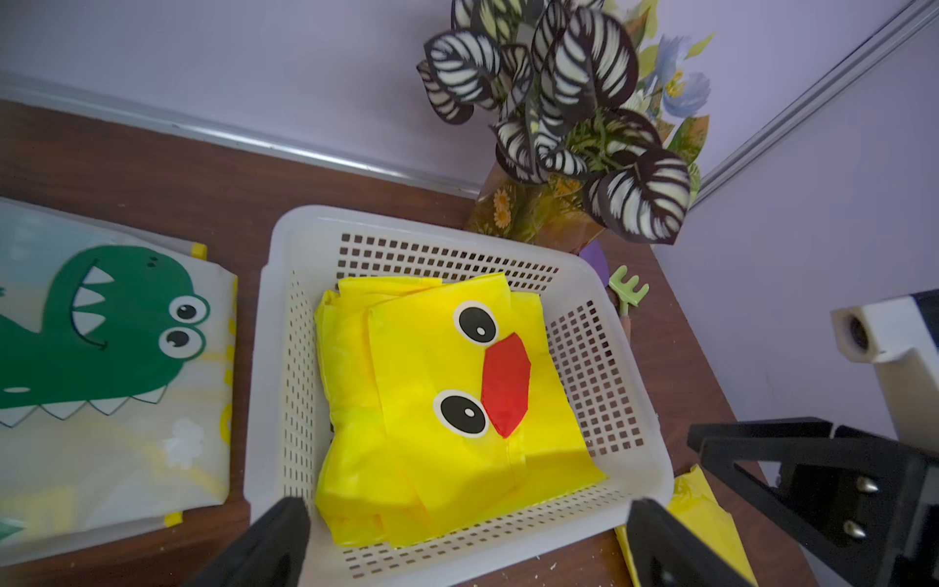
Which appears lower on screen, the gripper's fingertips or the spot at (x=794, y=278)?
the gripper's fingertips

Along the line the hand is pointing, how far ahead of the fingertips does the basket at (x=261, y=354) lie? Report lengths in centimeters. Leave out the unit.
11.3

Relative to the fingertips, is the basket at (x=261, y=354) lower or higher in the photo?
higher

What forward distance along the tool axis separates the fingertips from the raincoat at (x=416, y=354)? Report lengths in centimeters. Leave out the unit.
20.9

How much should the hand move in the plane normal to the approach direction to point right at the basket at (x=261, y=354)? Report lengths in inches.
left 5.2, then down 1.0

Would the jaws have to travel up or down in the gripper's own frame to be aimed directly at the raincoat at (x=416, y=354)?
down

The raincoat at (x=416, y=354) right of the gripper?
no

